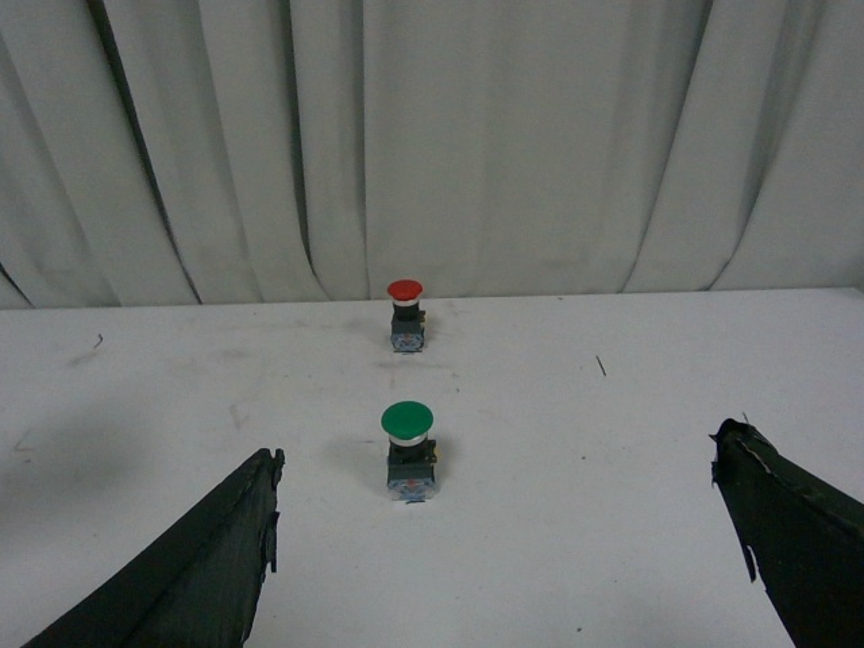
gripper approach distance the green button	23cm
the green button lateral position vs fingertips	3cm to the left
